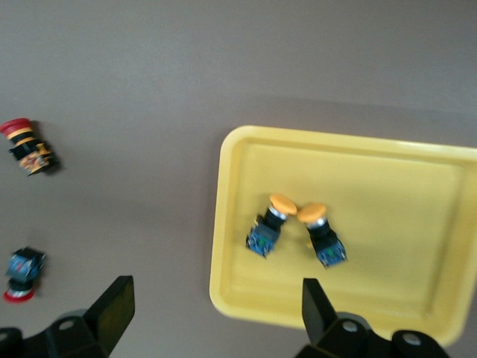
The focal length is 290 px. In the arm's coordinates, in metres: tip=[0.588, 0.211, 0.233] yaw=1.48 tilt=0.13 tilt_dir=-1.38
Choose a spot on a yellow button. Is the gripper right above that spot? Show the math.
Yellow button: pixel (280, 201)
Going straight down, the gripper lands at: (252, 197)
Error right in the picture ≈ 0.037 m
Error up in the picture ≈ -0.002 m
Picture right, in the arm's axes = (cos(yaw), sin(yaw)) = (cos(1.48), sin(1.48)) = (0.091, 0.996)
Picture up, in the arm's axes = (-sin(yaw), cos(yaw)) = (-0.996, 0.091)
Move = error right × picture right + error up × picture up = 0.037 × (0.091, 0.996) + (-0.002) × (-0.996, 0.091) = (0.005, 0.037) m
Goal = tip + move = (0.588, 0.211) + (0.005, 0.037) = (0.593, 0.248) m
Distance to move = √(0.005² + 0.037²) = 0.037 m
Lined up (within 0.02 m)? 0.037 ≥ 0.02, so no
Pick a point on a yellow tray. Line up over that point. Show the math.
Yellow tray: pixel (399, 198)
Going straight down, the gripper lands at: (252, 197)
Error right in the picture ≈ 0.192 m
Error up in the picture ≈ 0.002 m
Picture right, in the arm's axes = (cos(yaw), sin(yaw)) = (cos(1.48), sin(1.48)) = (0.091, 0.996)
Picture up, in the arm's axes = (-sin(yaw), cos(yaw)) = (-0.996, 0.091)
Move = error right × picture right + error up × picture up = 0.192 × (0.091, 0.996) + 0.002 × (-0.996, 0.091) = (0.015, 0.191) m
Goal = tip + move = (0.588, 0.211) + (0.015, 0.191) = (0.603, 0.402) m
Distance to move = √(0.015² + 0.191²) = 0.192 m
Lined up to begin with (within 0.02 m)? 0.192 ≥ 0.02, so no
